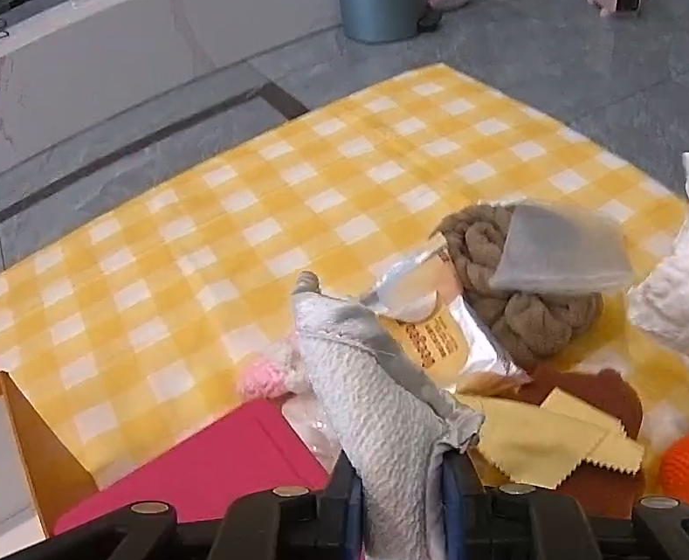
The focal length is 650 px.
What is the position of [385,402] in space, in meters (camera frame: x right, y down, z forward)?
(0.008, 0.025, 0.133)

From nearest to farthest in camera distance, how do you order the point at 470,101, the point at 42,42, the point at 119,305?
the point at 119,305 < the point at 470,101 < the point at 42,42

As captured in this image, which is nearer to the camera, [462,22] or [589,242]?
[589,242]

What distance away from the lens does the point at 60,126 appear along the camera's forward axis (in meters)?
1.624

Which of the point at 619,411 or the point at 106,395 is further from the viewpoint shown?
the point at 106,395

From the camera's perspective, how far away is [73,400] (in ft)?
1.476

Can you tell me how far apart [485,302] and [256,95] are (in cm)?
136.6

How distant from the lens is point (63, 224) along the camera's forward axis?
138.4cm

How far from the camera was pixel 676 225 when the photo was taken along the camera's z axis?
488mm

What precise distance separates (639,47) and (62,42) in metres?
1.538

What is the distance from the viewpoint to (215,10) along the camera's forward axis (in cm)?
166.5

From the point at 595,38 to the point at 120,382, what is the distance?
5.416ft

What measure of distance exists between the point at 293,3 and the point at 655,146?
1.079 metres

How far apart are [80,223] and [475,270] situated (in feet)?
3.831

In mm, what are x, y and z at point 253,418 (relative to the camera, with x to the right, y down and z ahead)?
(-40, 59, 278)

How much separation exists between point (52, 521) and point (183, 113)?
4.957 ft

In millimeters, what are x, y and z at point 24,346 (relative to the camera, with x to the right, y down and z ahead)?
(-270, 53, 502)

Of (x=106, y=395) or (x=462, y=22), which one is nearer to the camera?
(x=106, y=395)

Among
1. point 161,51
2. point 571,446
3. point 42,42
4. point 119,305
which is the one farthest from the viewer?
point 161,51

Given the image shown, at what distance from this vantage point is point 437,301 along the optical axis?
0.401m

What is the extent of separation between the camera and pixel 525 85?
4.898 ft

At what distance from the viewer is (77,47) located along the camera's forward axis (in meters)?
1.531

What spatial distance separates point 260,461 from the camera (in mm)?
260
